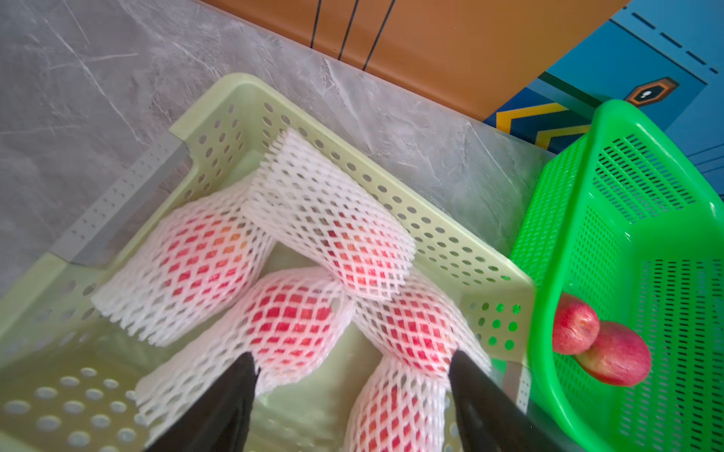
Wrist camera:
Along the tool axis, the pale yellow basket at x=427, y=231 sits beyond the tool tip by 13.2 cm.
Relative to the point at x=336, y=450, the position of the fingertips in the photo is higher.
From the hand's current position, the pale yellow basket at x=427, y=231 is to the right.
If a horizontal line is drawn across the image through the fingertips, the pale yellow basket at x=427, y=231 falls above it.
